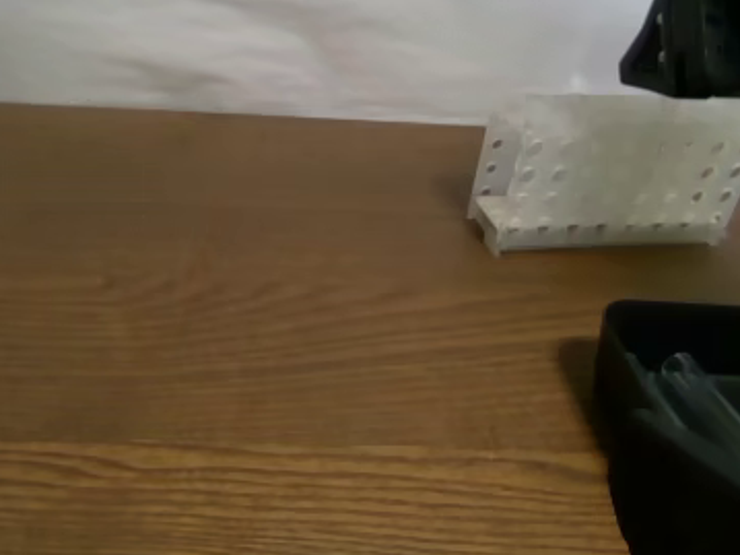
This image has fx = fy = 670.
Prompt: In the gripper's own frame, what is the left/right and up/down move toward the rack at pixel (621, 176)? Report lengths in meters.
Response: The alignment correction needed for the rack at pixel (621, 176) in gripper coordinates is 0.217 metres to the right and 0.106 metres down.

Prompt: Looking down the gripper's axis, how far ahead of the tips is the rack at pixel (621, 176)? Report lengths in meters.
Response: Only counting the approach direction, the rack at pixel (621, 176) is forward of the fingertip plane by 0.341 metres.

